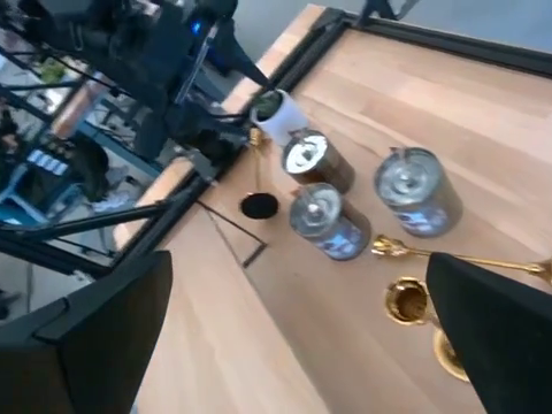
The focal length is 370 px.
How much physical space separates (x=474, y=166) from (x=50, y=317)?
0.503m

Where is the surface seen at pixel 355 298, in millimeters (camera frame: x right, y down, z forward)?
(103, 118, 484)

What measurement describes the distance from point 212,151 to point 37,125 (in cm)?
160.5

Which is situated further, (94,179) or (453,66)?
(94,179)

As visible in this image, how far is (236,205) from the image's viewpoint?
2.325 feet

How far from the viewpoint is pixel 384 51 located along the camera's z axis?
2.165 ft

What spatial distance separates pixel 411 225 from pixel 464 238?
0.201 ft

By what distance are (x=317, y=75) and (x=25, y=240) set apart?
24.81 inches

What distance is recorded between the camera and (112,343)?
74 mm

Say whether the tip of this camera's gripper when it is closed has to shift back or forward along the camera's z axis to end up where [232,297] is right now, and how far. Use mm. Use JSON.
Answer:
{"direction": "forward", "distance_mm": 300}

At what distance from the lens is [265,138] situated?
29.43 inches

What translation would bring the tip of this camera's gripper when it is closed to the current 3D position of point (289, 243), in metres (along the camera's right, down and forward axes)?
(0.012, 0.039, 0.481)

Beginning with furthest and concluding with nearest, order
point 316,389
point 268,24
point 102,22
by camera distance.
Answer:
point 268,24 → point 102,22 → point 316,389

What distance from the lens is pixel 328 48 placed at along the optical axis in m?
0.759

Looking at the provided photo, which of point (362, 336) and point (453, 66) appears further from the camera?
point (453, 66)

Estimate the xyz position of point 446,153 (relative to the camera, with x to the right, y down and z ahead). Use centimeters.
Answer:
(22.8, -7.2, 50.1)

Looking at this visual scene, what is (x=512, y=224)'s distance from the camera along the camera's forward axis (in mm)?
416

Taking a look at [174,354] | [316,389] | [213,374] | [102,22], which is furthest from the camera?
[174,354]

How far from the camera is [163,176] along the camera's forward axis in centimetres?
90.4

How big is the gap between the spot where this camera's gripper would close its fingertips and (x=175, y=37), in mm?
311

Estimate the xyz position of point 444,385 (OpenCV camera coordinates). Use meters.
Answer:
(0.173, 0.183, 0.385)

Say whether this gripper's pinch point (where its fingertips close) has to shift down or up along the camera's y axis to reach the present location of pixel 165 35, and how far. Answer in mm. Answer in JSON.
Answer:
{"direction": "up", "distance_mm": 176}

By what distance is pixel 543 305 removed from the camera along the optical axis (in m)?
0.074

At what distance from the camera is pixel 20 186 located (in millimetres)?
1995

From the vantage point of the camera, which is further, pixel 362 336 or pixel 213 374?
pixel 362 336

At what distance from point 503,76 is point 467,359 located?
0.531m

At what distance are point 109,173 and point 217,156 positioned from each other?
1.975 m
